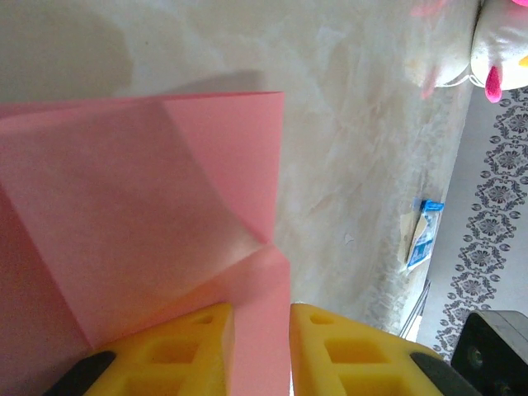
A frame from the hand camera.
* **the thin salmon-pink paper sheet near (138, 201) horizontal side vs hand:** Left
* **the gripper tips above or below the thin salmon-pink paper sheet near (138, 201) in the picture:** Below
